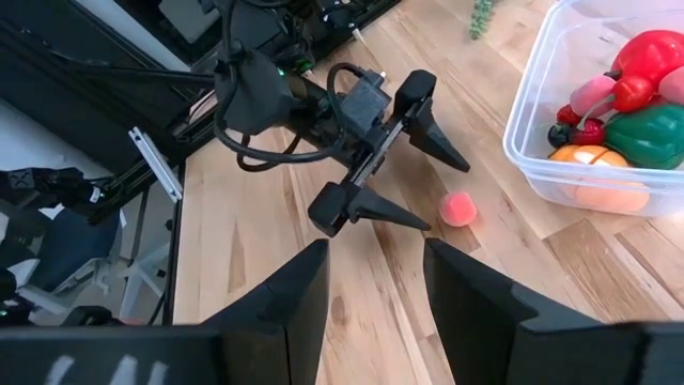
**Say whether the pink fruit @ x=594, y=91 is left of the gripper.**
no

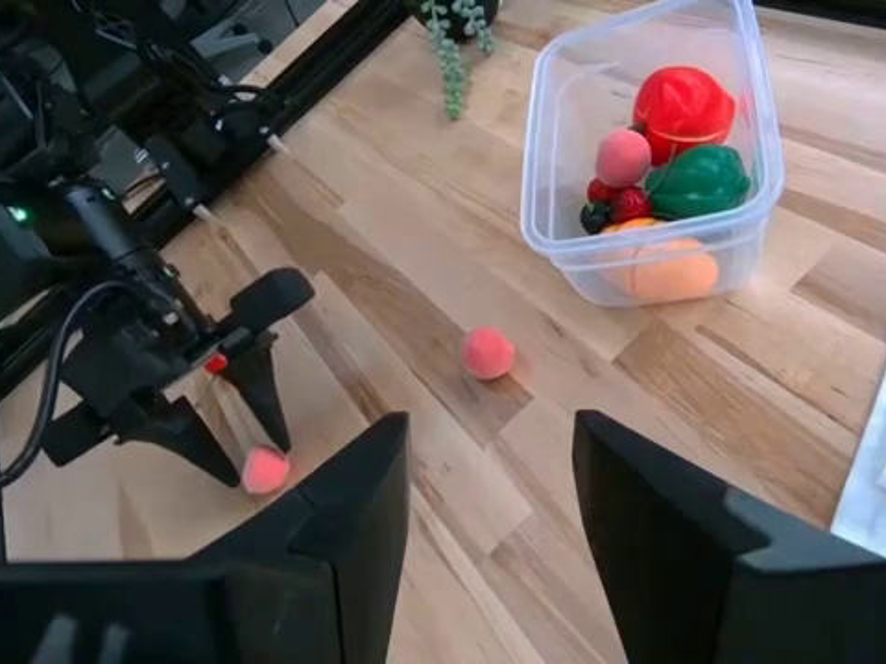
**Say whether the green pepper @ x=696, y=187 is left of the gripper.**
no

